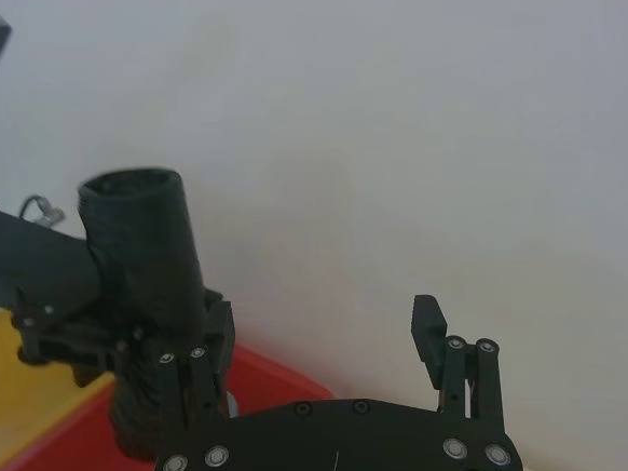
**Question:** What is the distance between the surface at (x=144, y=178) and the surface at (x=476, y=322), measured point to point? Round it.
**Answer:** 26 cm

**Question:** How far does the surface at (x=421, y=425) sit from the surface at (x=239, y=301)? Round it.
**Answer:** 37 cm

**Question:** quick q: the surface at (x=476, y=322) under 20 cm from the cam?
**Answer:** No

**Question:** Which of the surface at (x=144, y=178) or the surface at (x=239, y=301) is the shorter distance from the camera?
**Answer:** The surface at (x=144, y=178)

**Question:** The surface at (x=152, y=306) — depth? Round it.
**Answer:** 20 cm

